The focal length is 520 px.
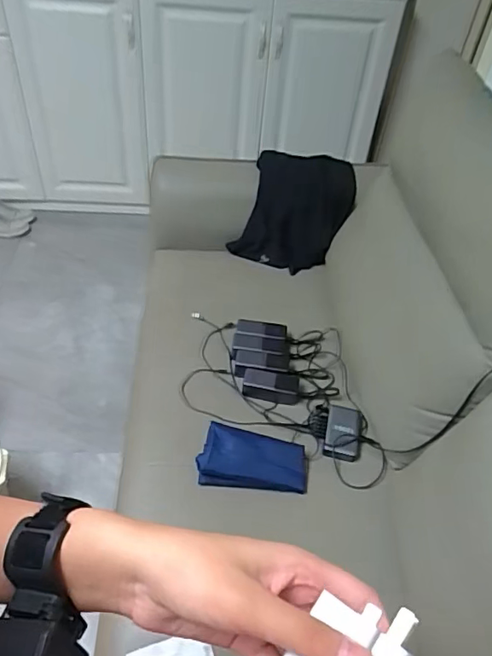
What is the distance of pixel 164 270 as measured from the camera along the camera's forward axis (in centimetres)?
164.1

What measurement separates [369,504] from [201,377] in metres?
0.490

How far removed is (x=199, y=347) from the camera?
1.357 meters

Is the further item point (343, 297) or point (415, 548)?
point (343, 297)

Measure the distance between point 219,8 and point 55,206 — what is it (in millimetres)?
1169

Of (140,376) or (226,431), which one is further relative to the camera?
(140,376)

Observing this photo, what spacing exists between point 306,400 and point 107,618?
0.636 metres

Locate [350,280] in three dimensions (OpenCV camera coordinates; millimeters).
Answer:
(307, -139, 1565)

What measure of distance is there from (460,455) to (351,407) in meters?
0.297

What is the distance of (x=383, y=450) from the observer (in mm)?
1152

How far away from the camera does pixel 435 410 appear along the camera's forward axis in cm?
105.9

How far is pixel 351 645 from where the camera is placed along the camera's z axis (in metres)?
0.227

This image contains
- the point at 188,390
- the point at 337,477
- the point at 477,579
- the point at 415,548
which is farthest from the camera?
the point at 188,390

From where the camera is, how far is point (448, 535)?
987 millimetres

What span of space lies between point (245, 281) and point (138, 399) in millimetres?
553

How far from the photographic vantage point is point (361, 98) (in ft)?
7.873

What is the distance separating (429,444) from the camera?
107.4 cm

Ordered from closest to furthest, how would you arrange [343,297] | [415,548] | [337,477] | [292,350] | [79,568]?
[79,568] → [415,548] → [337,477] → [292,350] → [343,297]

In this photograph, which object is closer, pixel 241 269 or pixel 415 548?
pixel 415 548

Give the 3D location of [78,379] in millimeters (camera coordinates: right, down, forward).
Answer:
(-605, 185, 1857)

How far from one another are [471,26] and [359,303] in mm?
1617

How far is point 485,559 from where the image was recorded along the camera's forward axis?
0.911m

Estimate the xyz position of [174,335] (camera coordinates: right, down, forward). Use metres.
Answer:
(-0.193, 0.022, 1.400)
